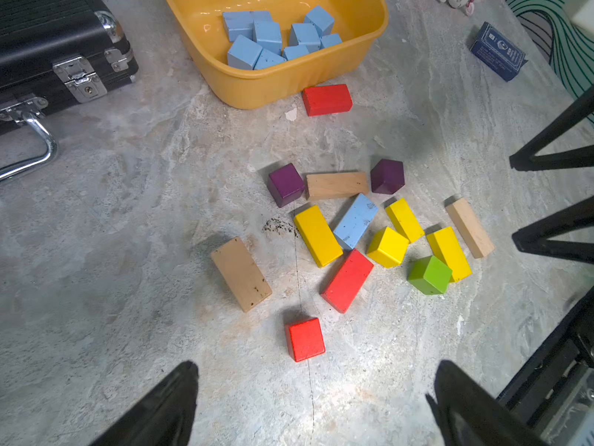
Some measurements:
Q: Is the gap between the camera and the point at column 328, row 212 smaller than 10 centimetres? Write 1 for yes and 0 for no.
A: 0
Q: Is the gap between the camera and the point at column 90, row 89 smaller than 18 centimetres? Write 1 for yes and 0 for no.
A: 0
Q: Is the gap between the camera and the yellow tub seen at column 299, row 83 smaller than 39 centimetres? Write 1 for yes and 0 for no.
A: 1
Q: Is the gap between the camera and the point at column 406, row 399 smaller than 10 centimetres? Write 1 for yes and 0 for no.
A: 0
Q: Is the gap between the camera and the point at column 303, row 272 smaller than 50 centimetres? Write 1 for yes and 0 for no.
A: 1
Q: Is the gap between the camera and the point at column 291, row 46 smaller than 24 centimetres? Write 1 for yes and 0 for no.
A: 0
